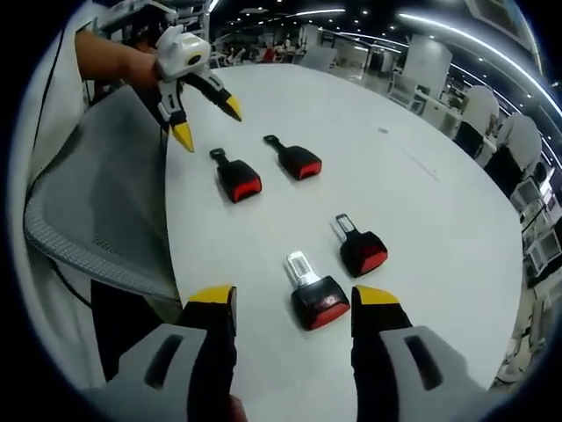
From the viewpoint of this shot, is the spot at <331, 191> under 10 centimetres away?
no
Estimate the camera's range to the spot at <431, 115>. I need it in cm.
Maybe 230.8 centimetres.
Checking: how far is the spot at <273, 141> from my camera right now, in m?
Its depth is about 0.376 metres.
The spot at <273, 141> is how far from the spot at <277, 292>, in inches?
About 11.9 inches, straight-line.
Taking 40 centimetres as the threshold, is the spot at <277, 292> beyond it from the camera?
no
